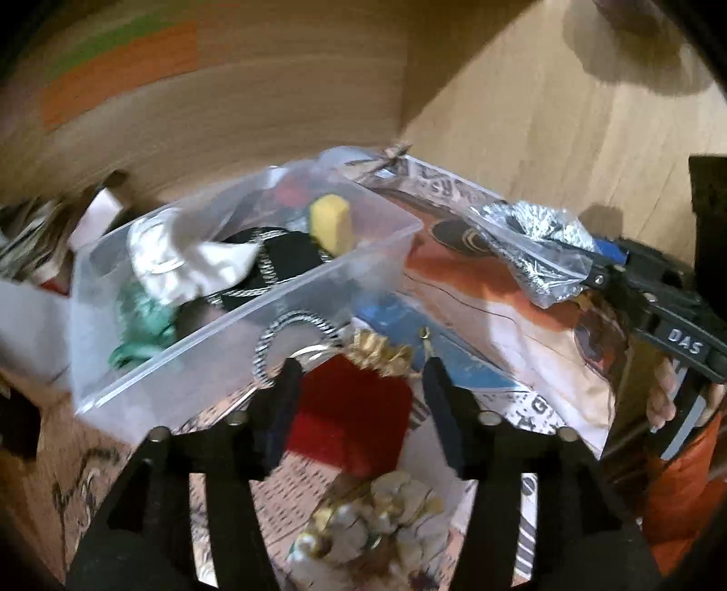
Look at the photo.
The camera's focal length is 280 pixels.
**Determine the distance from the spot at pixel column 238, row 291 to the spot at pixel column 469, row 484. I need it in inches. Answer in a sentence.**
The distance separating the spot at pixel column 238, row 291 and the spot at pixel column 469, row 484 is roughly 8.2in.

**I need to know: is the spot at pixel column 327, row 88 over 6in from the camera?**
Yes.

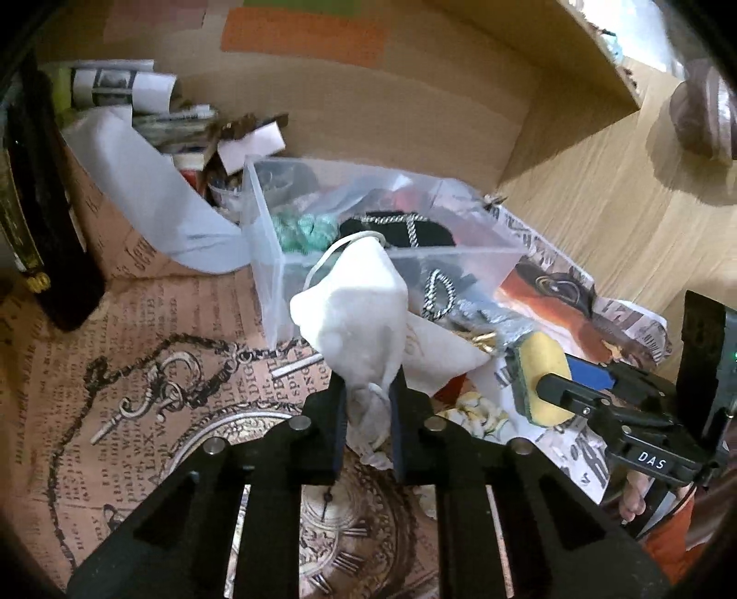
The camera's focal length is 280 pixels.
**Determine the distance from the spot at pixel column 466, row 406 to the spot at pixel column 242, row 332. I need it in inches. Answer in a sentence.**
The distance separating the spot at pixel column 466, row 406 and the spot at pixel column 242, row 332 is roughly 6.2in.

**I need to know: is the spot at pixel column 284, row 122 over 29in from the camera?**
No.

